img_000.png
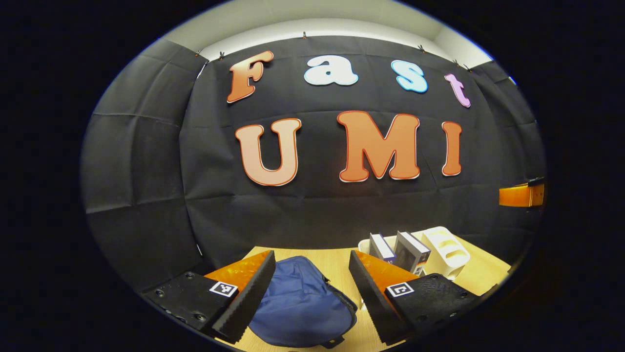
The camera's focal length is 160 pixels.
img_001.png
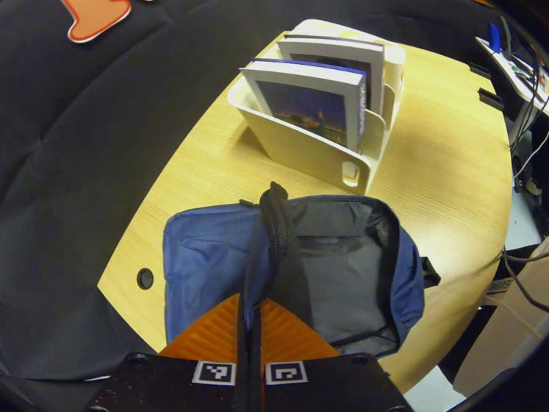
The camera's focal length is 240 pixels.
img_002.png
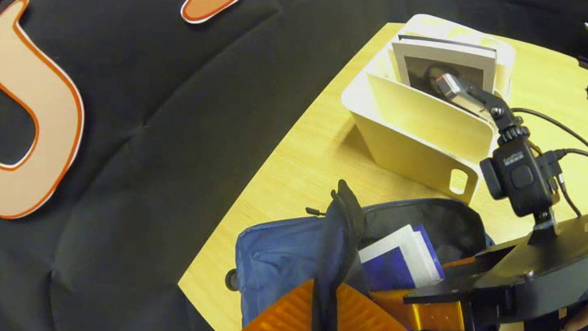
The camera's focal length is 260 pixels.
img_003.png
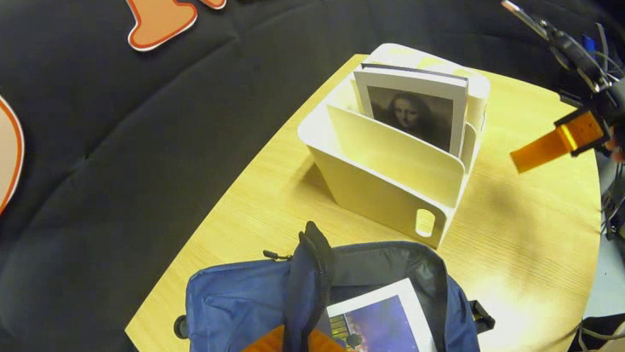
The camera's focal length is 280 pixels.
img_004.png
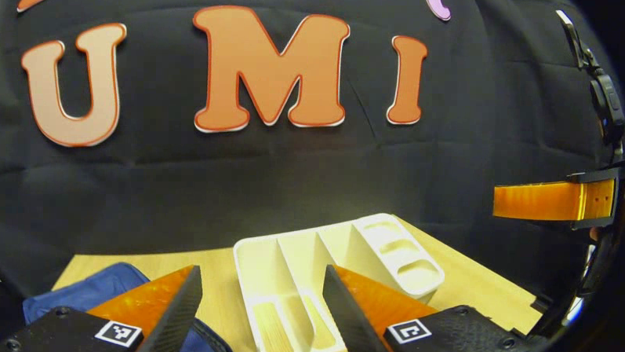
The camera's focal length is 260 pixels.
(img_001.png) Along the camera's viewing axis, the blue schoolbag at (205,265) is 0.35 m out.
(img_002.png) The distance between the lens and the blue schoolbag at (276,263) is 0.38 m.
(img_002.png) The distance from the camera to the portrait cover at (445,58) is 0.29 m.
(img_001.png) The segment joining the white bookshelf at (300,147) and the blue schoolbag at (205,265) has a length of 0.26 m.
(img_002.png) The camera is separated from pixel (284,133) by 0.66 m.
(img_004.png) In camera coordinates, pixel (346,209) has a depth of 0.72 m.
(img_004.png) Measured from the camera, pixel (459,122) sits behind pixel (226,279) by 0.24 m.
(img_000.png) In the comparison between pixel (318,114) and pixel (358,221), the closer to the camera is pixel (318,114).
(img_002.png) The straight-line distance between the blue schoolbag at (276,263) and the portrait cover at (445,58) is 0.44 m.
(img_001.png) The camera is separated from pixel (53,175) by 0.26 m.
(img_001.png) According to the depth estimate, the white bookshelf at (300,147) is 0.36 m from the camera.
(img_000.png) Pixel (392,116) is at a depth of 0.54 m.
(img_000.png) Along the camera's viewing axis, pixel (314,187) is 0.65 m out.
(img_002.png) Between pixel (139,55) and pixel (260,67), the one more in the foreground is pixel (139,55).
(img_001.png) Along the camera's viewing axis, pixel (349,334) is 0.29 m out.
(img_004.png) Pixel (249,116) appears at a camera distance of 0.48 m.
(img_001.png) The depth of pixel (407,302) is 0.29 m.
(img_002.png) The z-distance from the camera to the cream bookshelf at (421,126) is 0.43 m.
